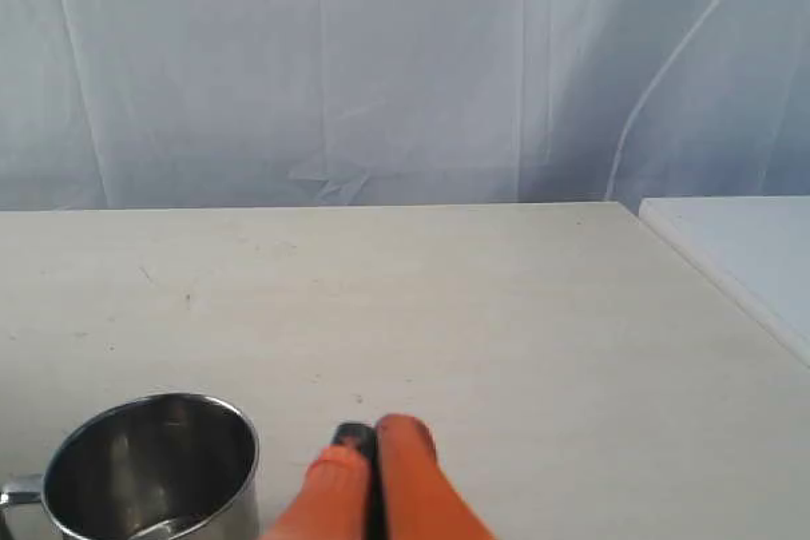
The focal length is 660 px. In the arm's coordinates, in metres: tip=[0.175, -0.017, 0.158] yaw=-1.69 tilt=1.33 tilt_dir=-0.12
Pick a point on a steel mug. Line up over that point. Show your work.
Steel mug: pixel (142, 503)
Spot straight below the gripper: below the image
Offset right in the image ≈ -0.110 m
Offset up in the image ≈ 0.128 m
Image right, in the arm's axes = (cos(yaw), sin(yaw)) = (cos(-1.69), sin(-1.69)) = (-0.119, -0.993)
Image up, in the arm's axes = (-sin(yaw), cos(yaw)) = (0.993, -0.119)
Move = offset right × image right + offset up × image up = -0.110 × (-0.119, -0.993) + 0.128 × (0.993, -0.119) = (0.140, 0.094) m
New position = tip + move = (0.175, -0.017) + (0.140, 0.094) = (0.315, 0.077) m
Distance to move = √(0.140² + 0.094²) = 0.169 m
Lined up before the move (within 0.02 m)? 0.169 ≥ 0.02, so no
